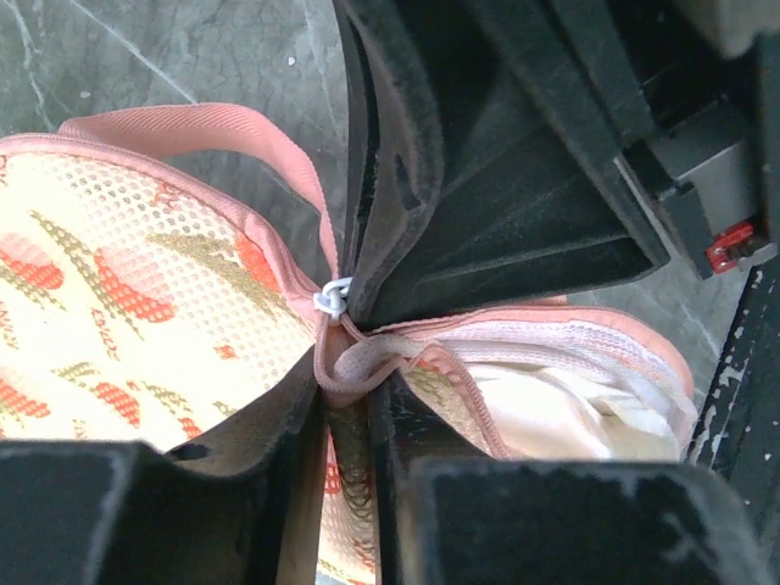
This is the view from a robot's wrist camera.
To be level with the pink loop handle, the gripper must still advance nine centimetres.
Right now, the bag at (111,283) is eight centimetres from the gripper tips.
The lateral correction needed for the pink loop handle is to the left.
